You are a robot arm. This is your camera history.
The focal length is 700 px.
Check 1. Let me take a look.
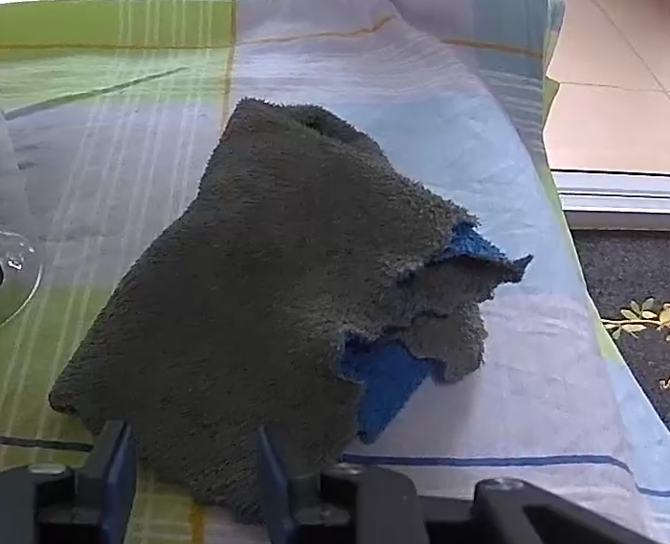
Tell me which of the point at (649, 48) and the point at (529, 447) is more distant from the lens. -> the point at (649, 48)
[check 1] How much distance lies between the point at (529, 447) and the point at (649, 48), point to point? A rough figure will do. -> about 152 centimetres
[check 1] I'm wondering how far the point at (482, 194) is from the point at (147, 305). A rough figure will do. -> about 16 centimetres
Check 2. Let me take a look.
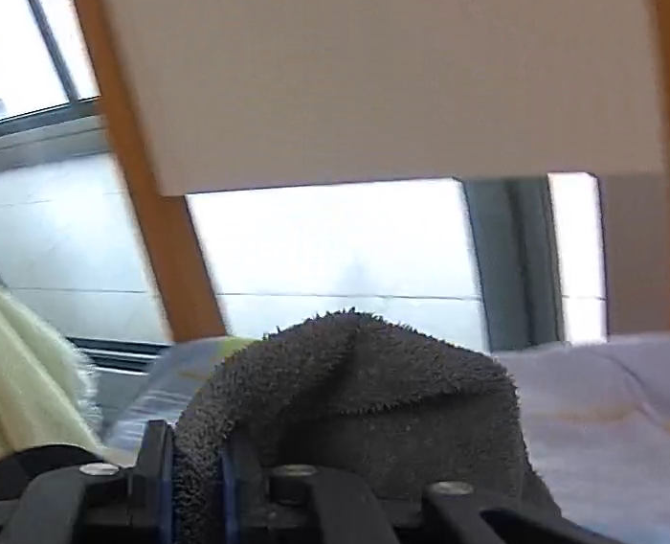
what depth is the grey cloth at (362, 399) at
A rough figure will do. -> about 14 centimetres
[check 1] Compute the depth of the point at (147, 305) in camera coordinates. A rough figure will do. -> about 22 centimetres
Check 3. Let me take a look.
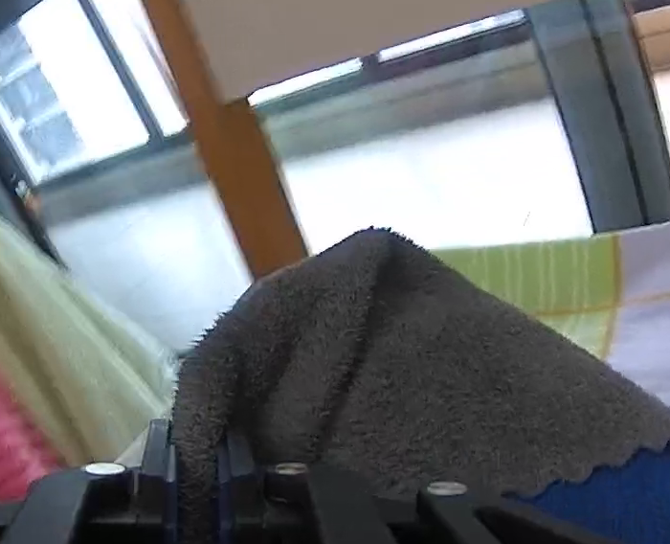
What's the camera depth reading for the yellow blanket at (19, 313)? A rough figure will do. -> about 57 centimetres
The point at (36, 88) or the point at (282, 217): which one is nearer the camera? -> the point at (282, 217)
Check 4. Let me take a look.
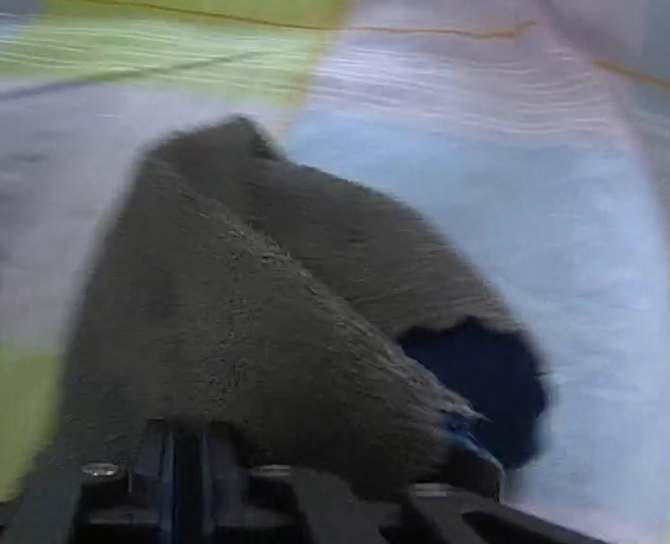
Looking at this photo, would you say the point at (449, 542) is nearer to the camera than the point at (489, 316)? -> yes
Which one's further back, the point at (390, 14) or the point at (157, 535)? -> the point at (390, 14)
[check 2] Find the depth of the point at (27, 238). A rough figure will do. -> about 222 centimetres
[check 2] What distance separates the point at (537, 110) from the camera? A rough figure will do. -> about 34 centimetres
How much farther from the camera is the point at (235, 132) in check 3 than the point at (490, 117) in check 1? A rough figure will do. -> 6 centimetres
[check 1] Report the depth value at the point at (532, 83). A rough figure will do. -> about 42 centimetres
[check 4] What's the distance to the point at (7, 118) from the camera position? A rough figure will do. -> about 30 centimetres
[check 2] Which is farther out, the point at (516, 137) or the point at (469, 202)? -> the point at (469, 202)
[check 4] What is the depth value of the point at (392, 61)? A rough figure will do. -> about 32 centimetres
